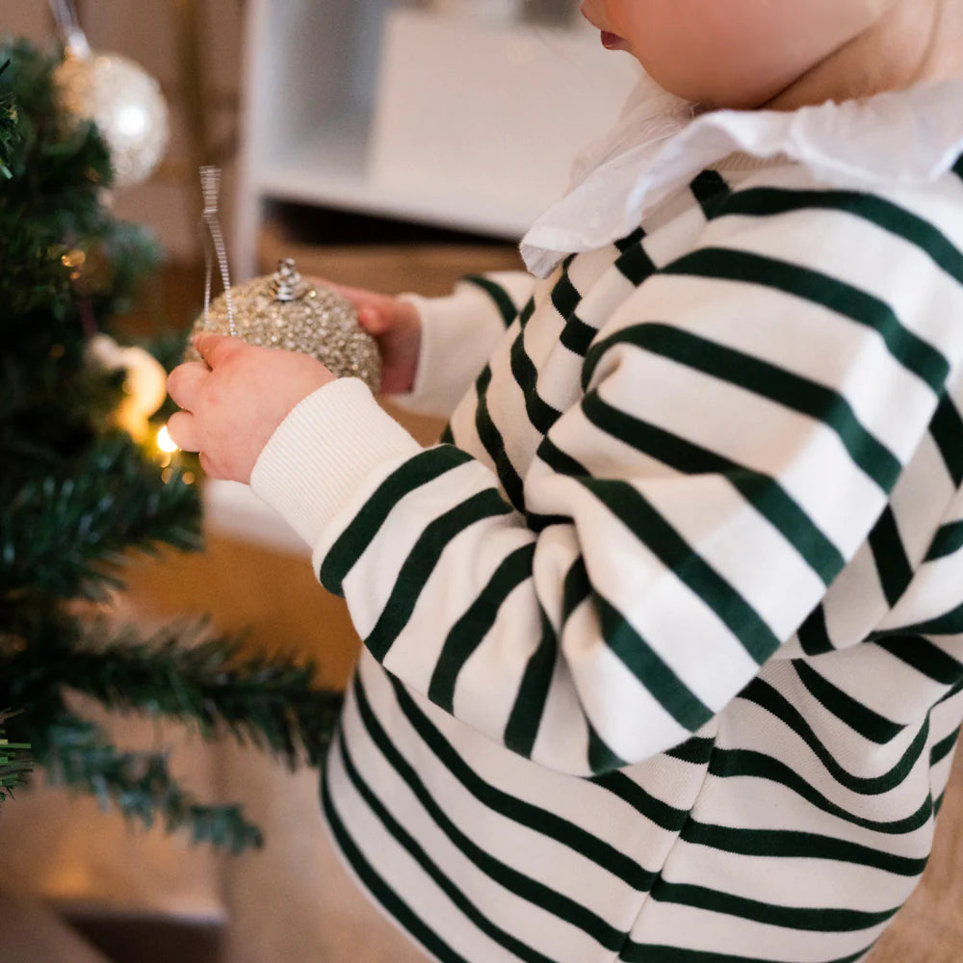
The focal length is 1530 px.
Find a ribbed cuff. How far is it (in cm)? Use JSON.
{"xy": [327, 455], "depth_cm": 50.6}
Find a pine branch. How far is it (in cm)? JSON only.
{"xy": [208, 688], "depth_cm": 67.4}
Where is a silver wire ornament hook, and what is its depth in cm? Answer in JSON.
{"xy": [218, 242], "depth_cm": 54.6}
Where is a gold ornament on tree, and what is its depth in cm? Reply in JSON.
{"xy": [285, 310], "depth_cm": 54.8}
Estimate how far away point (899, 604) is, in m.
0.482
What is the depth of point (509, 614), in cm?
48.0
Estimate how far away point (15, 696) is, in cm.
63.3
